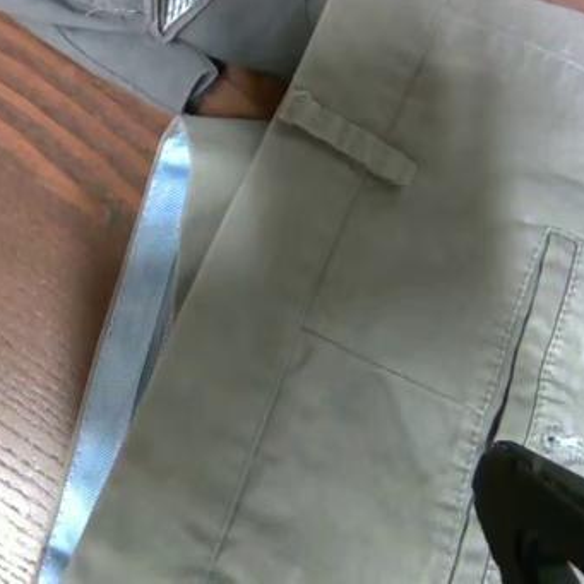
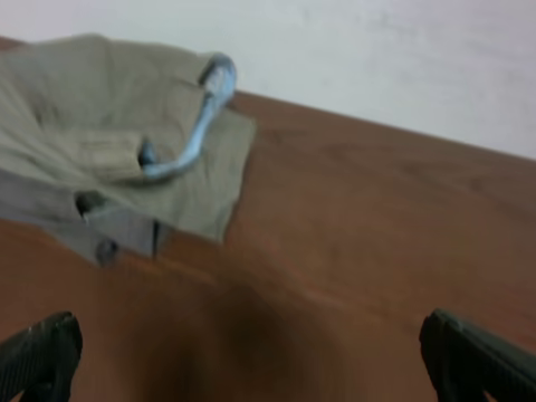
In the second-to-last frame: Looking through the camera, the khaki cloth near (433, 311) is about 0.189m away.
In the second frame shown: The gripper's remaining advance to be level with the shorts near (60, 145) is 0.214m.
